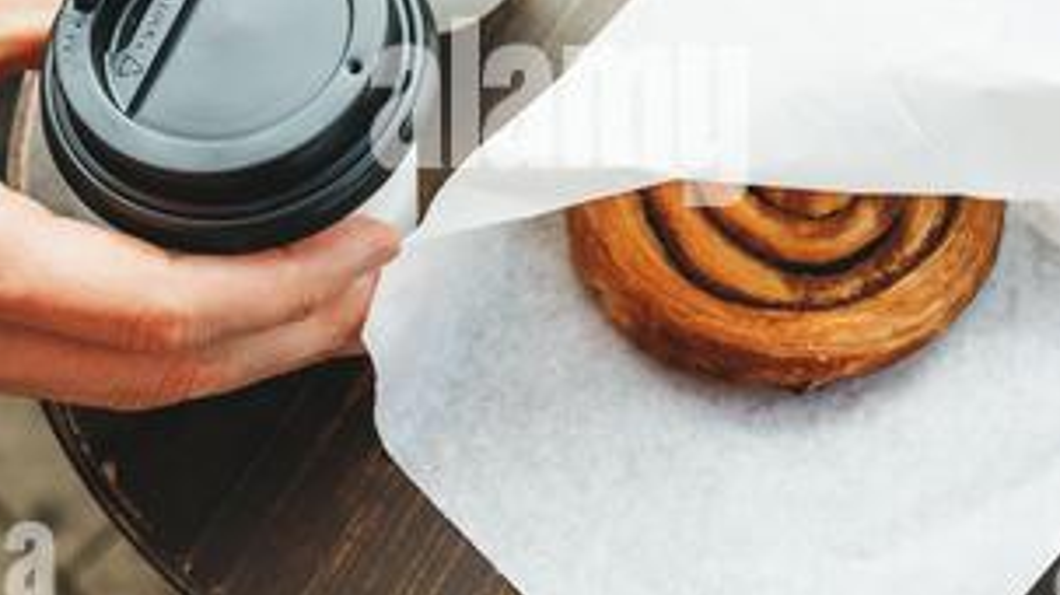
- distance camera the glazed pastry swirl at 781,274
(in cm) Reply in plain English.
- Relative to the camera, the glazed pastry swirl at 781,274 sits at a depth of 56.5 cm.
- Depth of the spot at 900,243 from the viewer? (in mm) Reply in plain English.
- Measured from the camera, the spot at 900,243 is 569 mm away.
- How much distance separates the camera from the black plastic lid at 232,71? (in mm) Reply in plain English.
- The camera is separated from the black plastic lid at 232,71 by 501 mm.
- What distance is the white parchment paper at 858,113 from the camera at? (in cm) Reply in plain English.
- Looking through the camera, the white parchment paper at 858,113 is about 54.4 cm away.
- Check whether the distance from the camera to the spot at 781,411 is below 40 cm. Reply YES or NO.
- NO
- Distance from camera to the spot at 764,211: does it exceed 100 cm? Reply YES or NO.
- NO
